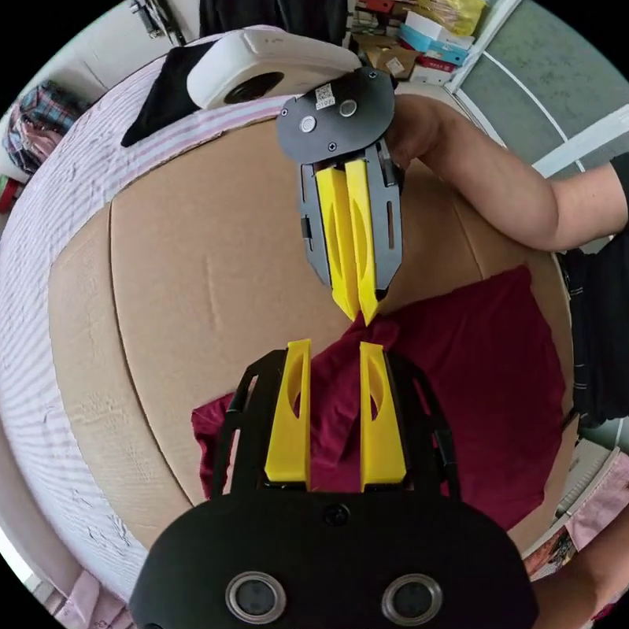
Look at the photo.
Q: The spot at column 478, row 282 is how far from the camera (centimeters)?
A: 42.4
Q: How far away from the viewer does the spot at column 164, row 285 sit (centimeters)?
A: 44.6
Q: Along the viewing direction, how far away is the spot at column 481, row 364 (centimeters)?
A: 40.1
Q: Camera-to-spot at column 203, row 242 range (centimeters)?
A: 44.7
